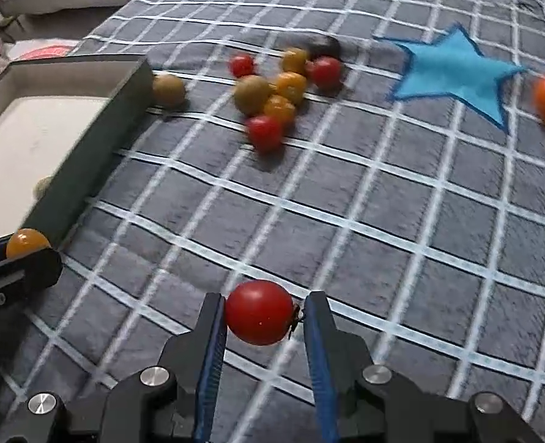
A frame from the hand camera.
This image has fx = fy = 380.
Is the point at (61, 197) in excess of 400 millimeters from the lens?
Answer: no
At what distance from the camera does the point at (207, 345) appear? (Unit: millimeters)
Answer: approximately 89 millimeters
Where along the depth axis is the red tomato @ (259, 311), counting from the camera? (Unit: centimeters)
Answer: approximately 11.2 centimeters
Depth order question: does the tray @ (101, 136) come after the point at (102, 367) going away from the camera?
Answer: yes
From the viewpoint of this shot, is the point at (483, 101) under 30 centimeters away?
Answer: yes
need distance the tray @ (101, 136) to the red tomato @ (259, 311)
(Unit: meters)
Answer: approximately 0.189 meters
